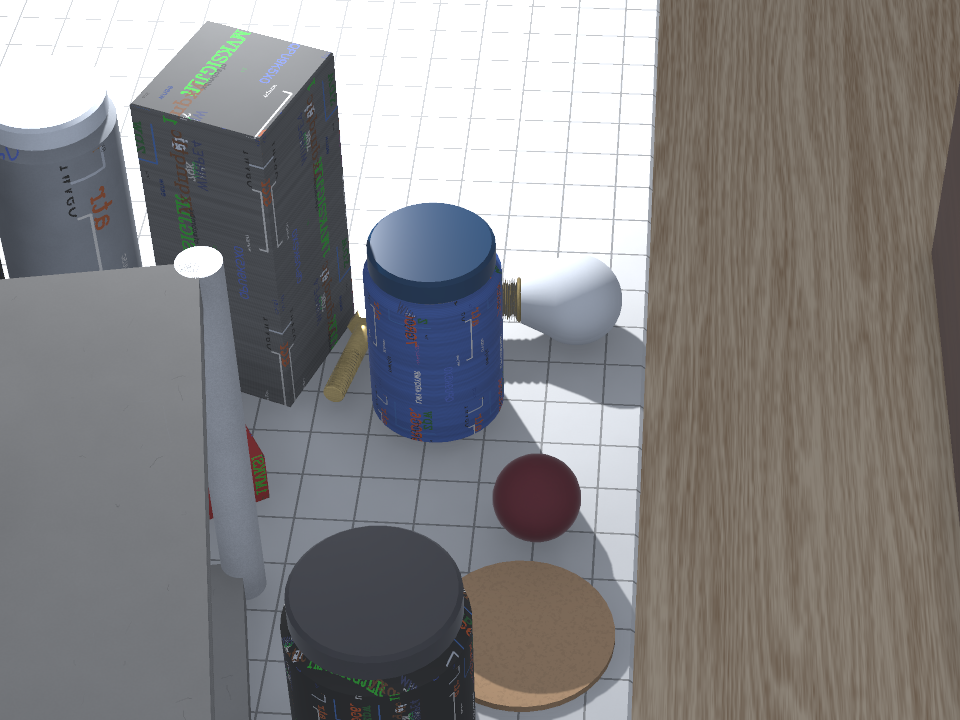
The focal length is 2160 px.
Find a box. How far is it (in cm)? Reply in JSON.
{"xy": [254, 193], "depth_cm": 107.3}
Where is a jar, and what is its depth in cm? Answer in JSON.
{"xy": [434, 322], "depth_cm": 108.4}
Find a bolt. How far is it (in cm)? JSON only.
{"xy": [348, 359], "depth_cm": 117.9}
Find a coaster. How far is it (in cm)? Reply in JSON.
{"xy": [536, 635], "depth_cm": 105.1}
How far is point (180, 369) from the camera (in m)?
0.887
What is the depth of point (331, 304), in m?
1.186
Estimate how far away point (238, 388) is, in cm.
98.5
